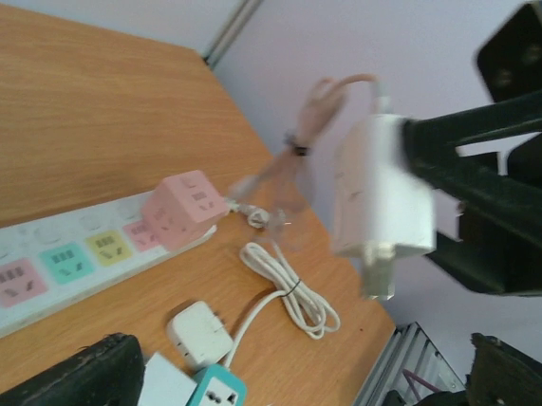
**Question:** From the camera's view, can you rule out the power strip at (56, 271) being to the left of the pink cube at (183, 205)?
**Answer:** no

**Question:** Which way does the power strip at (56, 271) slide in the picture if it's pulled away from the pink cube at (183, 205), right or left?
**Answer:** left

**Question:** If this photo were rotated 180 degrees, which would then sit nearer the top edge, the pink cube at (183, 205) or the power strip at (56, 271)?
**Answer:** the power strip

